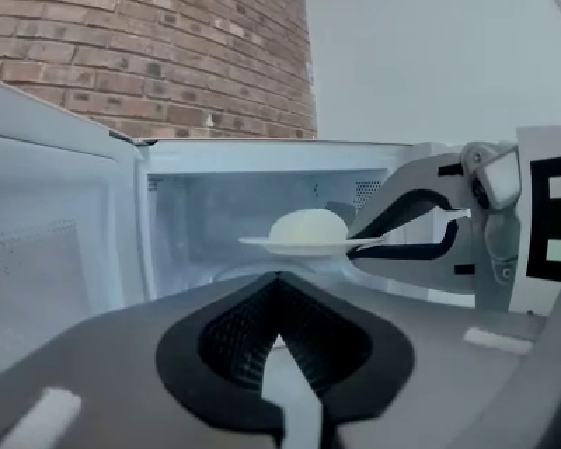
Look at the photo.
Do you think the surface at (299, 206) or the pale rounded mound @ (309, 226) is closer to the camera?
In the comparison between the surface at (299, 206) and the pale rounded mound @ (309, 226), the closer to the camera is the pale rounded mound @ (309, 226).
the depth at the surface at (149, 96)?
The estimated depth of the surface at (149, 96) from the camera is 416 mm.
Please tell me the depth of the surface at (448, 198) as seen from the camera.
Along the camera's viewing axis, the surface at (448, 198) is 113 mm out.
